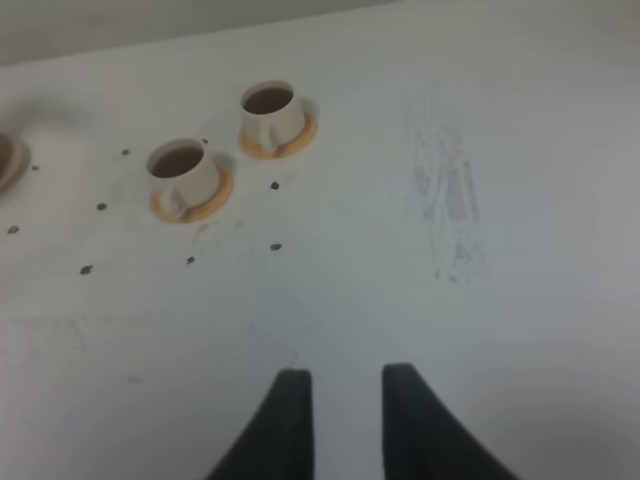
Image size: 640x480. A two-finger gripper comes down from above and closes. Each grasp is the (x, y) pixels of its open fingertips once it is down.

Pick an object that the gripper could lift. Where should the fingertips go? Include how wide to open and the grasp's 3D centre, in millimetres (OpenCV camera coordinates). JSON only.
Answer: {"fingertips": [[145, 201], [228, 164]], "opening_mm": 79, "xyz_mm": [-115, -53, 531]}

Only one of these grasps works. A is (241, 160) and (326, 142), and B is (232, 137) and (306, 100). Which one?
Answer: B

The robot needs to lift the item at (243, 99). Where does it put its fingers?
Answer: [[234, 134], [314, 110]]

